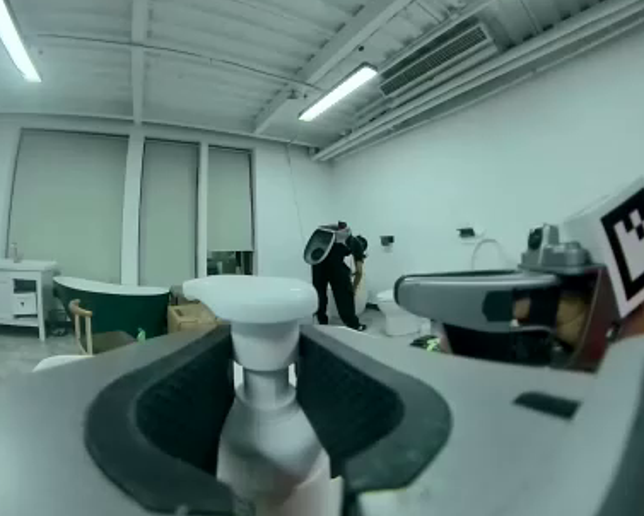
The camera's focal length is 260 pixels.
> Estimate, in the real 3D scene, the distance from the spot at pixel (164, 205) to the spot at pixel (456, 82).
Approx. 4.0 m.
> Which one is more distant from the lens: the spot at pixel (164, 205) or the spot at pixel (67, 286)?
The spot at pixel (164, 205).
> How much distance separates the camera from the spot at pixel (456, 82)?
Approx. 2.3 m.
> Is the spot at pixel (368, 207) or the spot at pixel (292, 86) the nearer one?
The spot at pixel (292, 86).
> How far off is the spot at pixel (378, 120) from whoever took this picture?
Approx. 3.1 m.
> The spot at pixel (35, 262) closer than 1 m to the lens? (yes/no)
No.
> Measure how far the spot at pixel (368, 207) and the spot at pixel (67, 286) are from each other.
Approx. 4.1 m.
